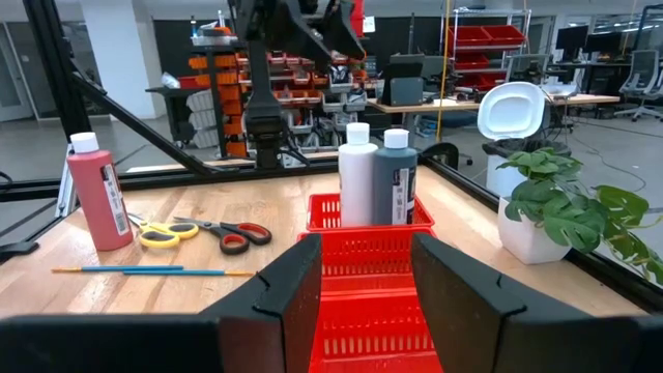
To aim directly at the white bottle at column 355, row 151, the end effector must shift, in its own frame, down.
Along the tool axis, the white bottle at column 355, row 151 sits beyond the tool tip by 280mm.
